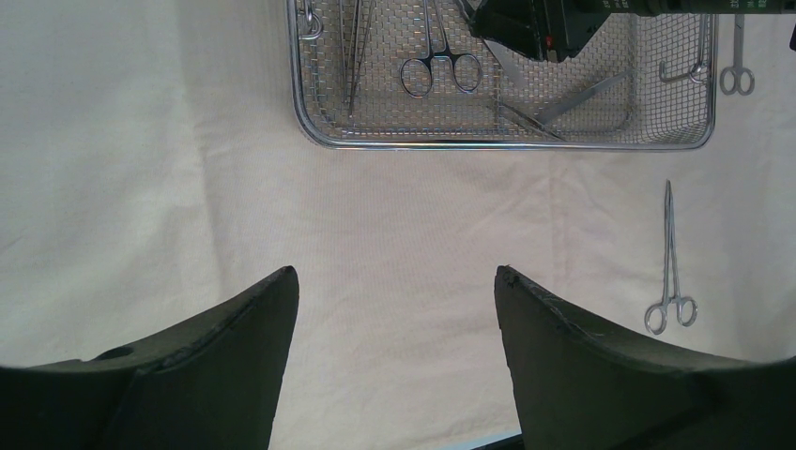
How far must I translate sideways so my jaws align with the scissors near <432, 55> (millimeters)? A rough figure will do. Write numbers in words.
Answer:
twenty-eight millimetres to the right
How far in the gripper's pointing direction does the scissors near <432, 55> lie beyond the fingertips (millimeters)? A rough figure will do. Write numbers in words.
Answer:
two hundred thirty-one millimetres
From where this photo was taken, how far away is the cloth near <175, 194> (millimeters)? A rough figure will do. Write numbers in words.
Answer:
two hundred seventy-two millimetres
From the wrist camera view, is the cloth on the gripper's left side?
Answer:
yes
